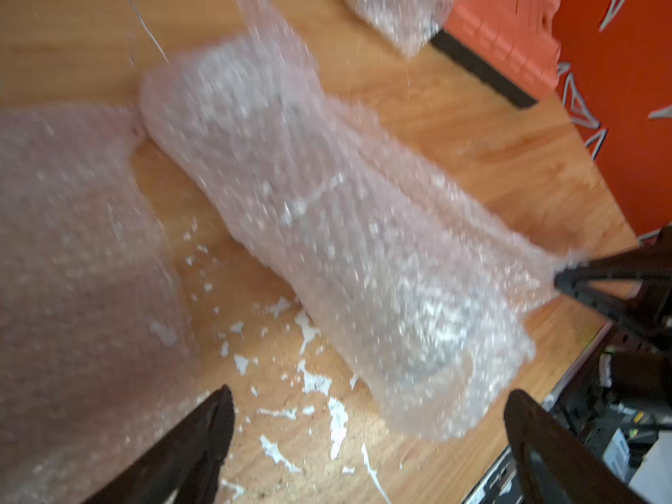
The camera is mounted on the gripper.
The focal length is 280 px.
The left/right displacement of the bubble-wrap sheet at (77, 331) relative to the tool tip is 177 mm to the left.
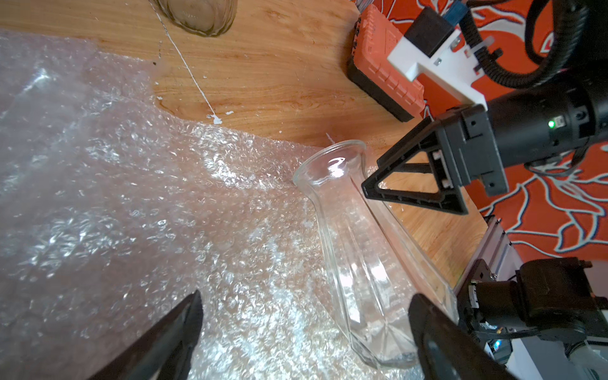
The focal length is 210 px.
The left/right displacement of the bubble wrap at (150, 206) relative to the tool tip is 132 mm to the left.
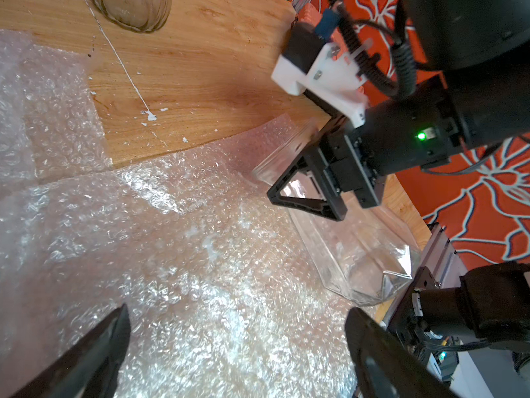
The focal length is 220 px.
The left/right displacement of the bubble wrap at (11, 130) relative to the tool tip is 180 mm to the left.
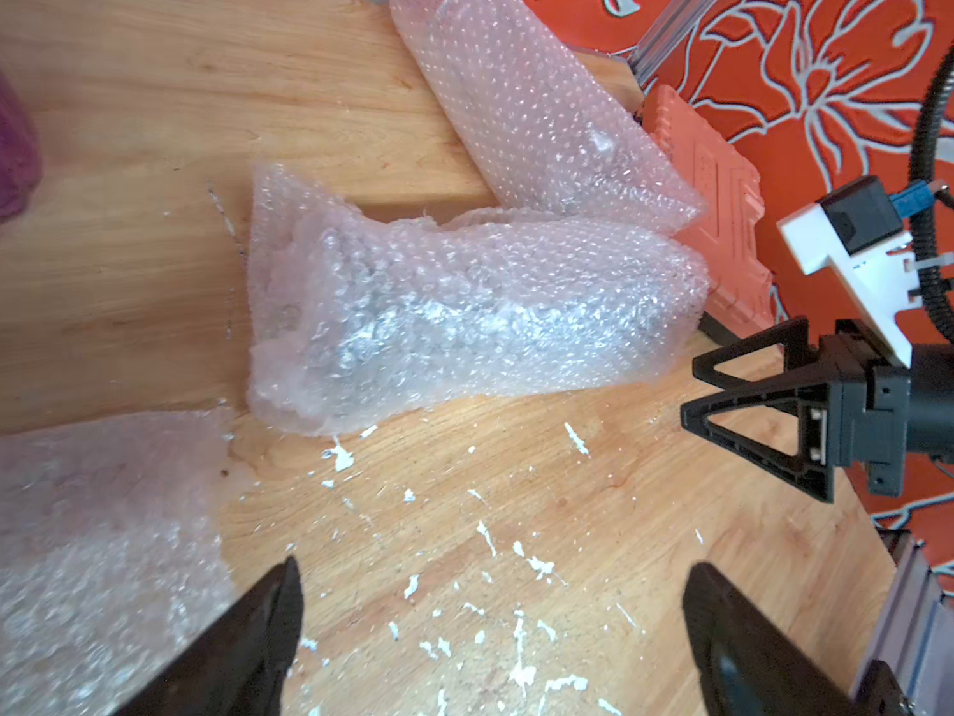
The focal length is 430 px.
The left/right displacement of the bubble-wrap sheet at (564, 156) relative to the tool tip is 48 mm to the right.
